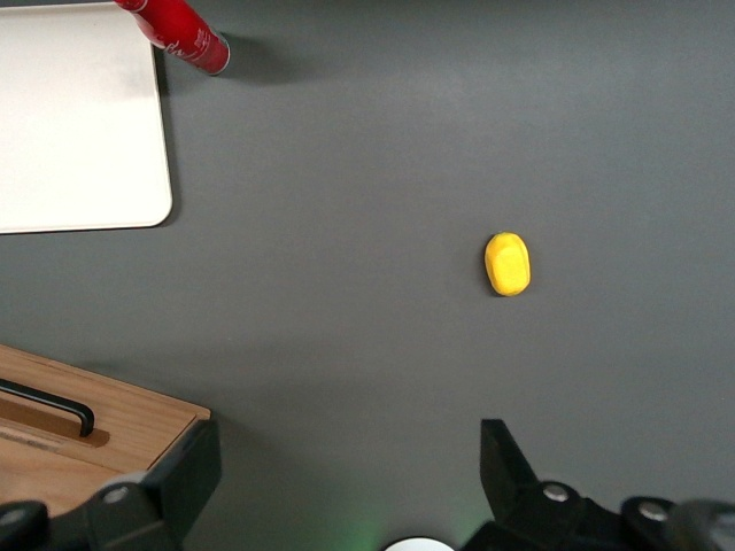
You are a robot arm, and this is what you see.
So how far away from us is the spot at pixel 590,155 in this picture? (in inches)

21.9 in

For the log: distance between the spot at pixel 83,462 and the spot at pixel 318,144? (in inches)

17.4 in

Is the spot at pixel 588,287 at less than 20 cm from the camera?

Nope

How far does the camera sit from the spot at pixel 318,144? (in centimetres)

55.6 cm

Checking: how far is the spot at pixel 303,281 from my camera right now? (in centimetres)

58.7 cm

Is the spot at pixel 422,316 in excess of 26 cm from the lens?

Yep

